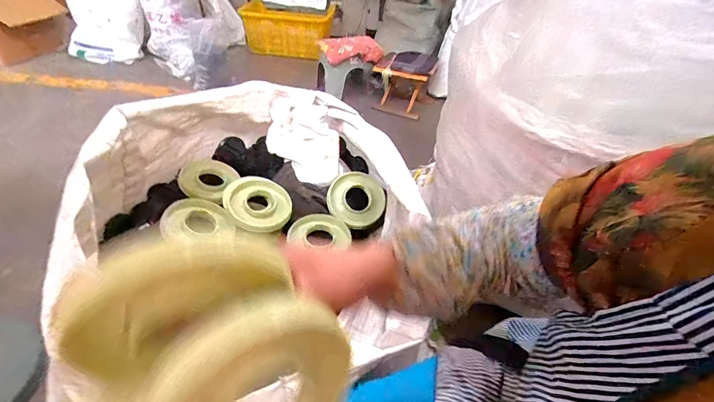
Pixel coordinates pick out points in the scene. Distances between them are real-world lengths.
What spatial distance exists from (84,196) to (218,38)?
208.8 centimetres

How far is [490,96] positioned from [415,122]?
176.9 centimetres

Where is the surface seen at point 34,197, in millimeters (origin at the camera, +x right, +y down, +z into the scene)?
(-1260, -13, 1398)

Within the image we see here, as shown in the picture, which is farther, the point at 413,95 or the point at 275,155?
the point at 413,95

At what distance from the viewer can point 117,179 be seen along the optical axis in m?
0.621

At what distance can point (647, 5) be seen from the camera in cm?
41.3

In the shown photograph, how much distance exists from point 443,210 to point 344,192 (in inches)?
11.90

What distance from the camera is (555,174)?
60.2 centimetres

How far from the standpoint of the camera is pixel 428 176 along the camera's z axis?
3.906 feet

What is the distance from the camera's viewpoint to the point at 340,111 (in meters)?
0.894

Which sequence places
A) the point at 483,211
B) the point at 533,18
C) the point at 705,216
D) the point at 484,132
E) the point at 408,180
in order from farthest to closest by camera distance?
the point at 408,180 → the point at 484,132 → the point at 533,18 → the point at 483,211 → the point at 705,216

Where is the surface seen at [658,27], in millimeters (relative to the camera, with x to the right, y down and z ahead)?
(354, -204, 421)

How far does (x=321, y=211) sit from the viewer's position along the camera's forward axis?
81.0 cm

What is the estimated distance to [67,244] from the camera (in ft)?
1.415

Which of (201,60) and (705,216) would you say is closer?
(705,216)

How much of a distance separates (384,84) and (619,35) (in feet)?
6.755

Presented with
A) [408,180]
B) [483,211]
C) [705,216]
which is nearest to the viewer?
[705,216]

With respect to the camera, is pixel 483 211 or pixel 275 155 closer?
pixel 483 211

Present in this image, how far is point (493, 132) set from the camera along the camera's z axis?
66.6cm

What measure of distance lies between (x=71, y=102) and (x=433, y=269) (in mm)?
2260

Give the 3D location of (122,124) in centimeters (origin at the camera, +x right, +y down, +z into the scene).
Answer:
(-39.2, -12.8, 59.7)

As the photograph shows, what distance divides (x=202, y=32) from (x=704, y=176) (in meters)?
2.429

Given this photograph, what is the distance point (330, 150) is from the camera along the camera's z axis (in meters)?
0.886
